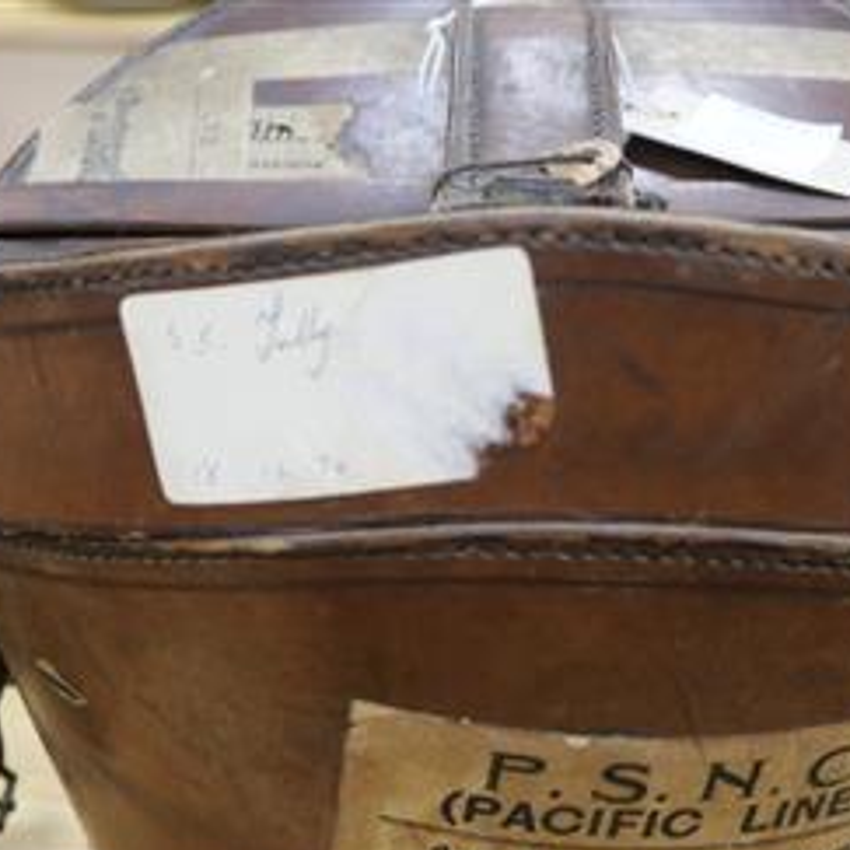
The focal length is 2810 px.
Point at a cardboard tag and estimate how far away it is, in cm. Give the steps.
Location: (341, 379)
Endpoints: (145, 404), (543, 351)
Size in pixels = sqrt((543 - 145)^2 + (404 - 351)^2) = 402 px
True size: about 9.6 cm
Depth = focal length * true size / size in pixels = 2810 * 9.6 / 402 = 67.1 cm
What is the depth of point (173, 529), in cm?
69.8
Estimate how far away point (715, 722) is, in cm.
70.8
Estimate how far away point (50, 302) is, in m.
0.690
